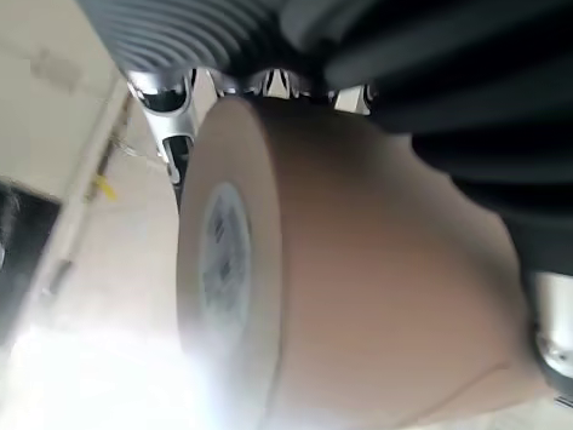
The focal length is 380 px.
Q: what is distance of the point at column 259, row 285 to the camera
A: About 78 mm
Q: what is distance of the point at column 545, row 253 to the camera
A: About 67 mm
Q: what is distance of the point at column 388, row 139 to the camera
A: About 91 mm
